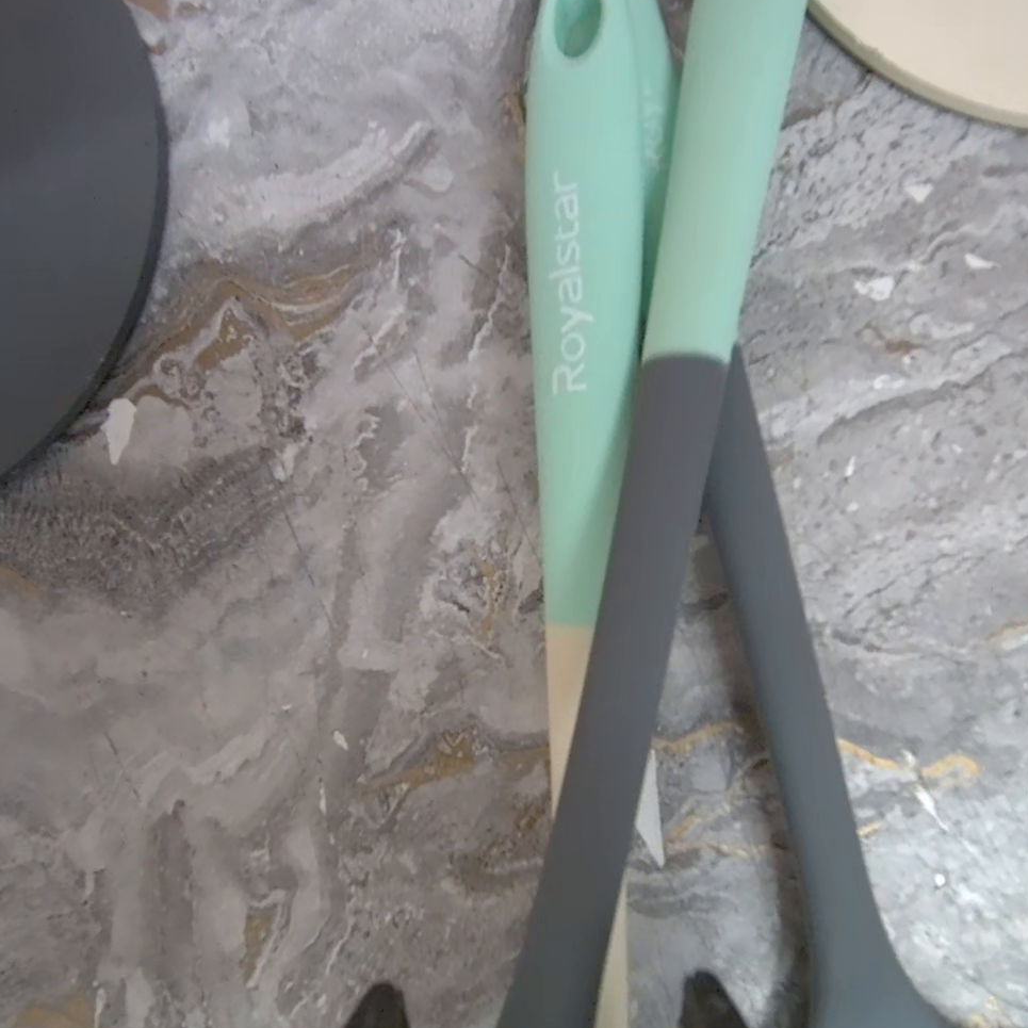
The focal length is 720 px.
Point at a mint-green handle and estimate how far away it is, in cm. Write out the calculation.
Location: (744, 7)
Edges: (673, 145), (772, 164)
Span in pixels = √((772 - 673)² + (164 - 145)²) = 101 px
True span ≈ 1.5 cm
Distance = focal length · true span / span in pixels = 720 · 1.5 / 101 = 10.7 cm
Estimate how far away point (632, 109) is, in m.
0.119
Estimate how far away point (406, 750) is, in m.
0.143
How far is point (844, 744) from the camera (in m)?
0.136
